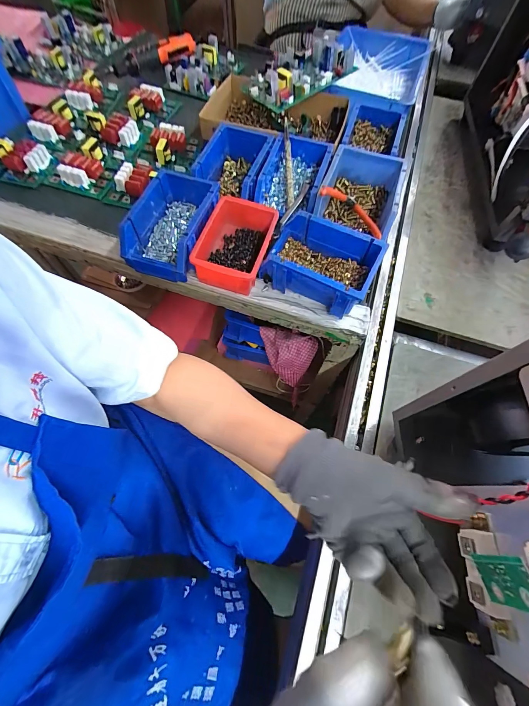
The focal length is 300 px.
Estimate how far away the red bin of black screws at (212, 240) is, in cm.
46.8
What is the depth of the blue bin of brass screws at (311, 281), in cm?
44.1
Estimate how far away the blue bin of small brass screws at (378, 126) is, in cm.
58.0
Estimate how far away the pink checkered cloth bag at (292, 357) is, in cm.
65.5
